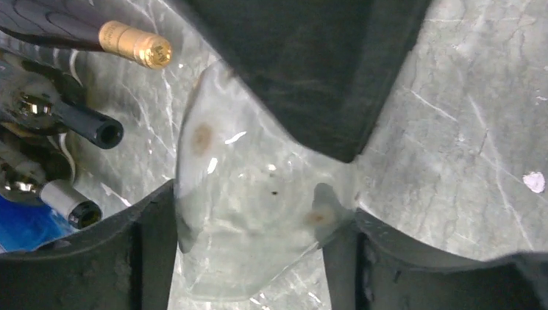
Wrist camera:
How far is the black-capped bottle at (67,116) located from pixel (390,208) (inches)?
11.9 inches.
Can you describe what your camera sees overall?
My dark gripper fingers are around a clear, see-through object above a grey marbled surface. Several bottles lie on their sides at the left, with something bright blue near the lower corner. A dark, angular part juts in from the top and blocks some of the view.
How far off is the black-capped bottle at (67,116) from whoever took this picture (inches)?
11.9 inches.
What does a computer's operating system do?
It manages the computer's hardware and lets other programs run on it.
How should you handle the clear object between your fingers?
Gently, with a light, steady grip.
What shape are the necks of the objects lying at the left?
They are roughly cylindrical, with round ends.
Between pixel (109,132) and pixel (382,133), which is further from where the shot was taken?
Pixel (109,132).
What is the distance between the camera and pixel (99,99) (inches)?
14.2 inches.
